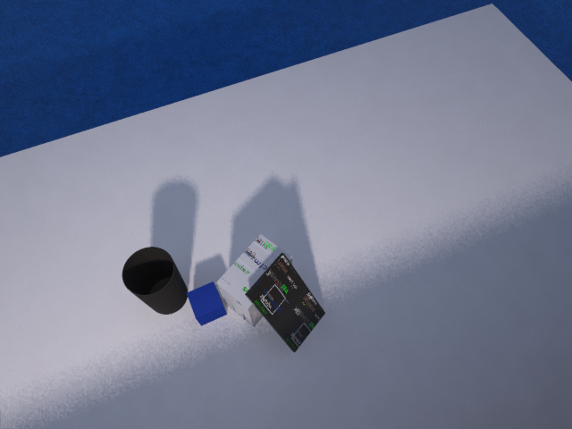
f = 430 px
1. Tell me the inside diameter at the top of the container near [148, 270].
around 0.095 m
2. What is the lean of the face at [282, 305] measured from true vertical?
around 34°
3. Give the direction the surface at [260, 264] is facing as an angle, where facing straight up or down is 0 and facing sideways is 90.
around 0°
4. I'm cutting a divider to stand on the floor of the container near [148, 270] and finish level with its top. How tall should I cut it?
around 0.149 m
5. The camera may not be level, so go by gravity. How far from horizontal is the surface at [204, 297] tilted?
around 0°
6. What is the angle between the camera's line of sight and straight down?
around 28°
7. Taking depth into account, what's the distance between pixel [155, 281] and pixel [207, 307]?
around 0.156 m
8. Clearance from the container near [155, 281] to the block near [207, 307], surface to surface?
around 0.010 m
